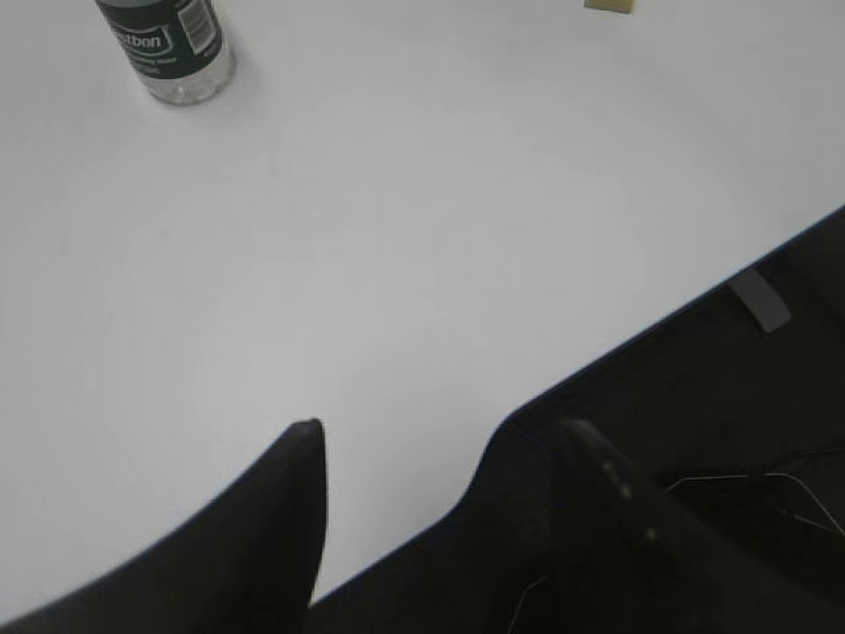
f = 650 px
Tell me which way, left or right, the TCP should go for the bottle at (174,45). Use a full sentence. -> Relative to my fingers, the bottle at (174,45) is on my left.
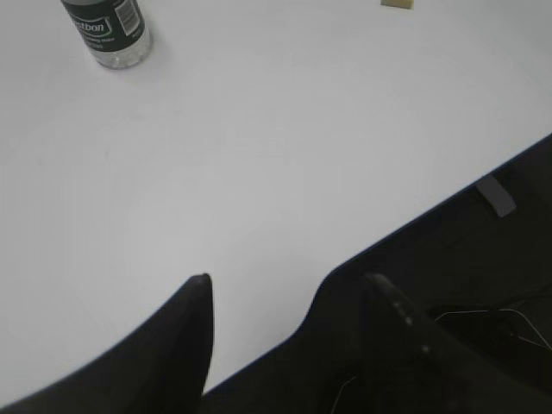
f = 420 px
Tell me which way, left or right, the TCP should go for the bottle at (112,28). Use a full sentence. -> Relative to my fingers, the bottle at (112,28) is on my left.
